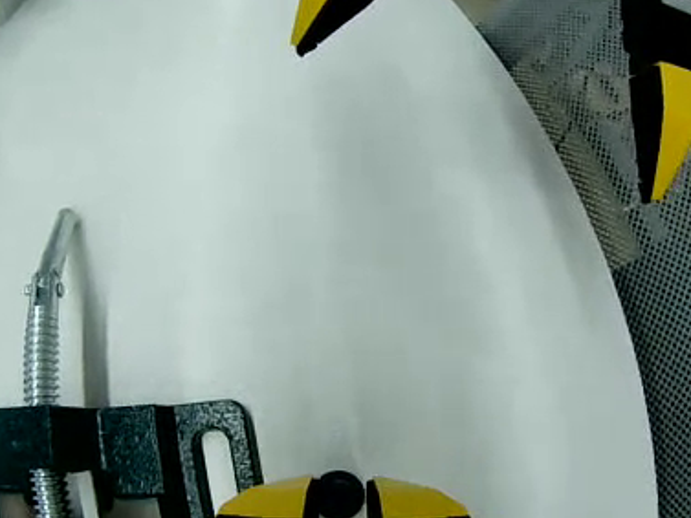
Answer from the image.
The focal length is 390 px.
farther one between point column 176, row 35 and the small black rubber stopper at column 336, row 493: point column 176, row 35
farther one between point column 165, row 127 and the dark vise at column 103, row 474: point column 165, row 127
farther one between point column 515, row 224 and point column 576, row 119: point column 576, row 119
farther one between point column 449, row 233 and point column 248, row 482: point column 449, row 233
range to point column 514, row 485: 12 centimetres
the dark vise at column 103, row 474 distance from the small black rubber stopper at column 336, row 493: 8 centimetres
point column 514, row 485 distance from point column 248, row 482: 10 centimetres
